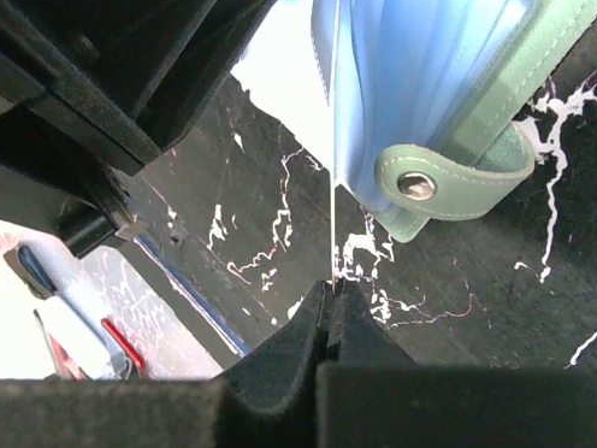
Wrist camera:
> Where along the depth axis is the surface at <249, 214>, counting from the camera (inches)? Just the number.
10.2
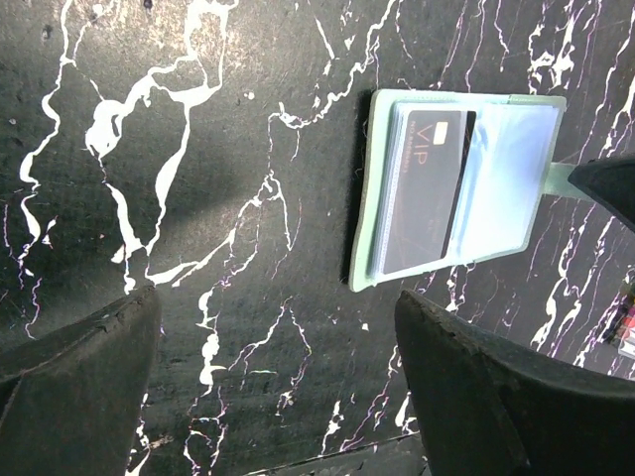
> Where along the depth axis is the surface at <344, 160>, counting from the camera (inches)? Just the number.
8.3
